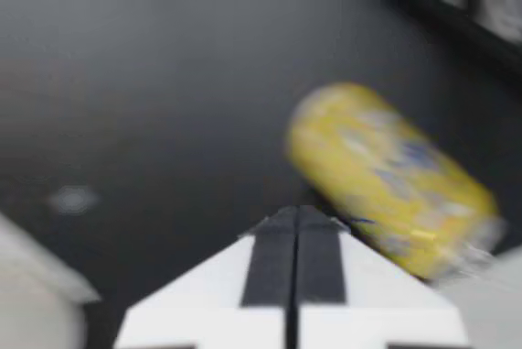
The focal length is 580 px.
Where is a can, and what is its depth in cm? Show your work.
Position in the image: (393, 179)
Endpoints: (352, 228), (429, 140)
Size in the image = √((429 − 352)² + (228 − 140)²) = 117 px
Real size ≈ 6.7 cm
Depth = focal length × real size / size in the image = 580 × 6.7 / 117 = 33.2 cm
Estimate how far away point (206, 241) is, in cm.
36.7
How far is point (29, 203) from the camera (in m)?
0.391
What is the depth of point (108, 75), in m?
0.444
